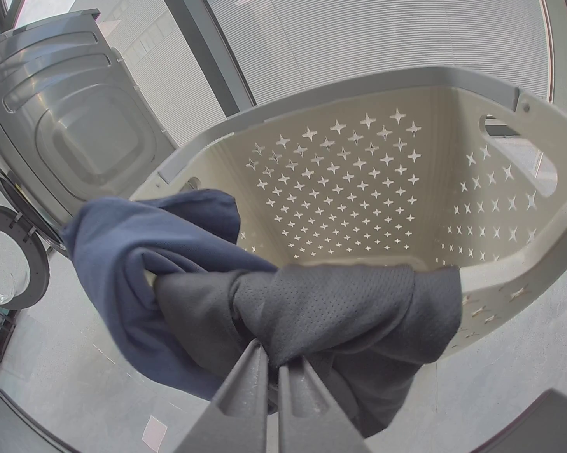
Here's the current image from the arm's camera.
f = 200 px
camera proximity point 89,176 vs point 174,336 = point 174,336
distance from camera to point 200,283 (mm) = 94
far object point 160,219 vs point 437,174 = point 437,174
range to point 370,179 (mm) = 298
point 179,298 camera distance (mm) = 92
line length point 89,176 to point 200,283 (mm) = 454
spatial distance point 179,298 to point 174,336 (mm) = 41
